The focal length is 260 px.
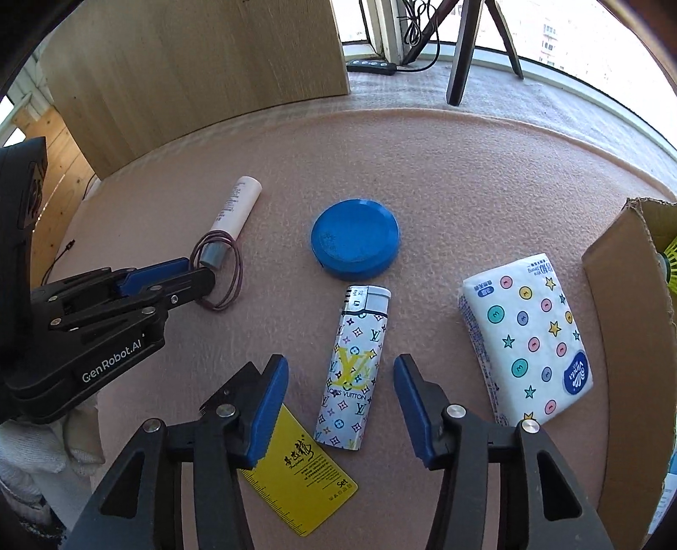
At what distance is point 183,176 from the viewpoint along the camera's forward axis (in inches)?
9.17

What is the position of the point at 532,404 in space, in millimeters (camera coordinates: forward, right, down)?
(80, 80, 46)

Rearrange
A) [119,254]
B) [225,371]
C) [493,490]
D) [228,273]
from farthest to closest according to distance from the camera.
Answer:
[119,254], [228,273], [225,371], [493,490]

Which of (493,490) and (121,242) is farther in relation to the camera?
(121,242)

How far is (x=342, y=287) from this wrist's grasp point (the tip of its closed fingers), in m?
0.043

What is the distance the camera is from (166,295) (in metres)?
0.114

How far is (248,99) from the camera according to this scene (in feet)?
0.785

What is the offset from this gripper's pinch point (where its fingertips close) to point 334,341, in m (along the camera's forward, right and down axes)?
(0.006, -0.004, -0.012)

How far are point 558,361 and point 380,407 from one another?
0.088m

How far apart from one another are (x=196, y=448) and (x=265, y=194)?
178 millimetres

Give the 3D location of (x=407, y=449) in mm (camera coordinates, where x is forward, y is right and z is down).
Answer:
(108, 33, 76)

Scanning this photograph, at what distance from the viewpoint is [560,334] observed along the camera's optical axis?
0.279ft

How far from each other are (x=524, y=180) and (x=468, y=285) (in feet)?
0.404

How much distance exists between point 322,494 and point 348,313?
0.321 feet

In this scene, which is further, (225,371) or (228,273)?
(228,273)

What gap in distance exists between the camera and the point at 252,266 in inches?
6.45

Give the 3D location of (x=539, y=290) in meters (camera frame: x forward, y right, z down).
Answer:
(0.094, 0.091, -0.002)

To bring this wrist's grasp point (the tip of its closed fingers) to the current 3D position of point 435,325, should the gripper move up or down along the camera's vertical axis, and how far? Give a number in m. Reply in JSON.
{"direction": "up", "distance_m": 0.020}

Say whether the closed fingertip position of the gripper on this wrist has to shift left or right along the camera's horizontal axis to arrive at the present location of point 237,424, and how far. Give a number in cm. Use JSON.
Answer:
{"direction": "left", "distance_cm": 3.4}

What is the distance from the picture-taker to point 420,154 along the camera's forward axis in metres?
0.171

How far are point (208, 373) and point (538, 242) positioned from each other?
22.5 cm

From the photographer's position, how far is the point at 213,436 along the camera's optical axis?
6.1 centimetres

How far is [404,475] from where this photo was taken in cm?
10.3

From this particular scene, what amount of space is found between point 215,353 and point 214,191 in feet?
0.480

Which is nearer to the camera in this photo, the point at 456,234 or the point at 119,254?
the point at 456,234

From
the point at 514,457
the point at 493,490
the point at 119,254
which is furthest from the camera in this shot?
the point at 119,254

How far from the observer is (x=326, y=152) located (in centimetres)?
19.1
